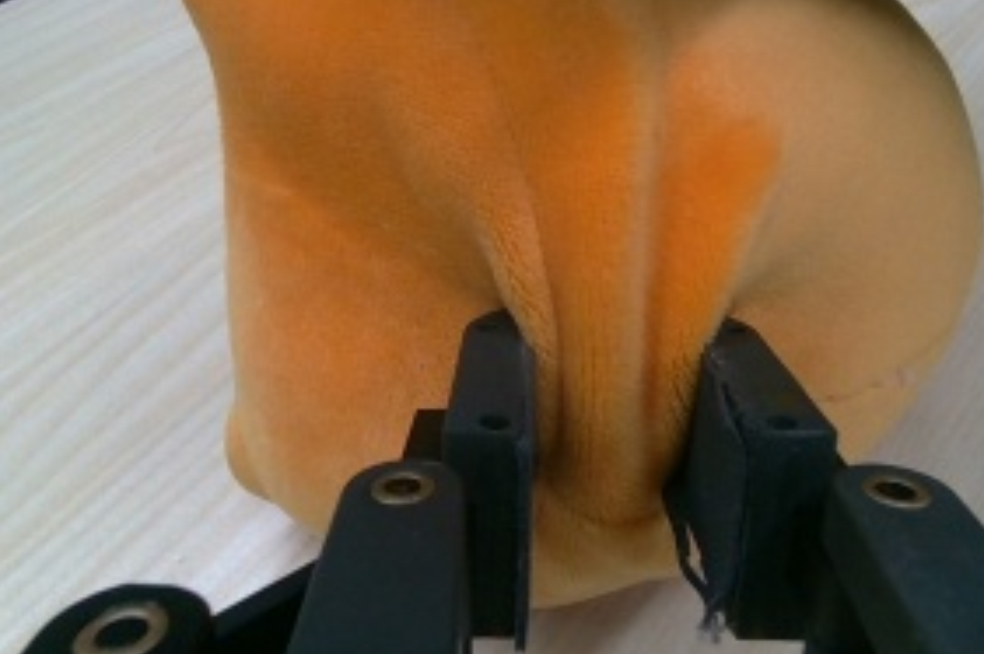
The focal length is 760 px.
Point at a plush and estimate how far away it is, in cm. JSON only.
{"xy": [604, 124], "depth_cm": 8.4}
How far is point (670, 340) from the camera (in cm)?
9.0
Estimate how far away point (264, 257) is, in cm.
10.4
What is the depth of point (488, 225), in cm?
8.9
